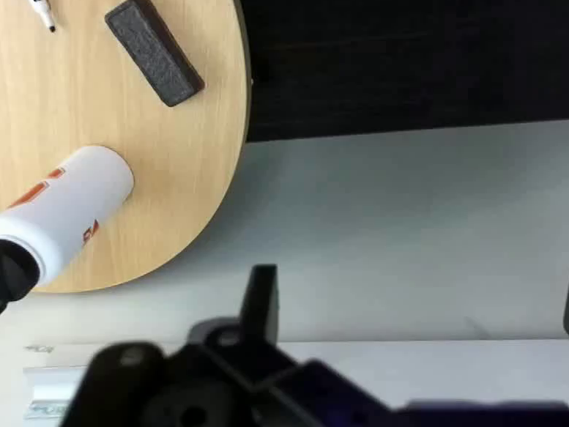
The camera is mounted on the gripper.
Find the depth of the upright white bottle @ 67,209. 65.2 cm
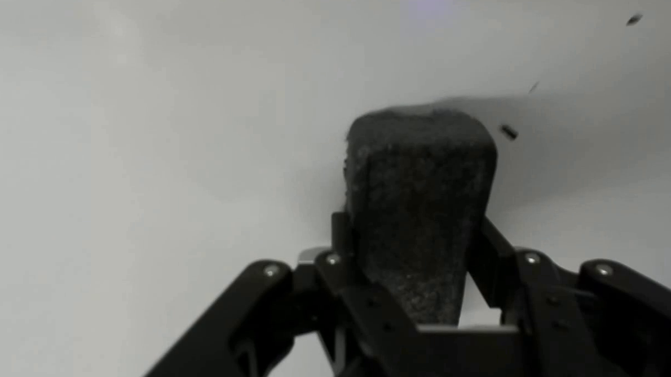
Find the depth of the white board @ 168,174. 18.5 cm
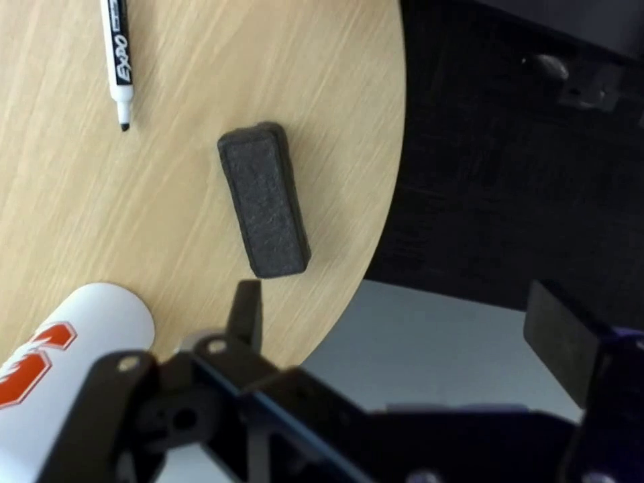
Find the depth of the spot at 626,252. 129.2 cm
